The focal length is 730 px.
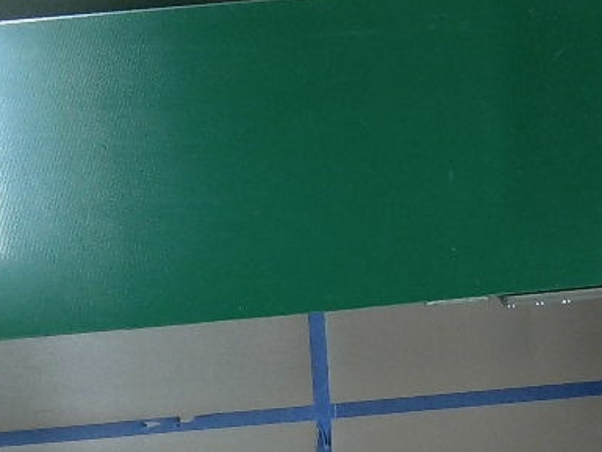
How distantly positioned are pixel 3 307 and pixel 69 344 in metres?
0.083

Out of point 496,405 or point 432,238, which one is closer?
point 432,238

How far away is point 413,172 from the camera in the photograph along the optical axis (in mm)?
351

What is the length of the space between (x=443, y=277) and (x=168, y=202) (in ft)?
0.459

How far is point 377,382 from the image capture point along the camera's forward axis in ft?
1.456

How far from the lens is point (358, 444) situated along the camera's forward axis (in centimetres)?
45.2

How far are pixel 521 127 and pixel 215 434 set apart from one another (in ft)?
0.852

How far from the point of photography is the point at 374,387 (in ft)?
1.459

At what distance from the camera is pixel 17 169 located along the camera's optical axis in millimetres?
352

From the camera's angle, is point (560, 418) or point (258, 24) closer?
point (258, 24)

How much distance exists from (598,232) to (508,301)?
0.056m

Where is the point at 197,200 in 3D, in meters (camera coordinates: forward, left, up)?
(0.354, 0.050, 0.012)

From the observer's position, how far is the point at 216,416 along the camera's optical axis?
0.448 m

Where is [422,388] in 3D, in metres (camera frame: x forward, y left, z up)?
(0.445, -0.076, -0.101)

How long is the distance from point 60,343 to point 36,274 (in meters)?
0.092

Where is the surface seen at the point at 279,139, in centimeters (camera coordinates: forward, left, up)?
(34.9, 1.0, 4.1)

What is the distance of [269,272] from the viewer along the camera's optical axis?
0.360 metres

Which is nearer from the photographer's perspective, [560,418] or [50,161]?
[50,161]

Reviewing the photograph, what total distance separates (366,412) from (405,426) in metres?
0.027

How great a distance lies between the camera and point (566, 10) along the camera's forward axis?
33.6 centimetres

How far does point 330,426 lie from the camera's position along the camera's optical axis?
45.0 centimetres
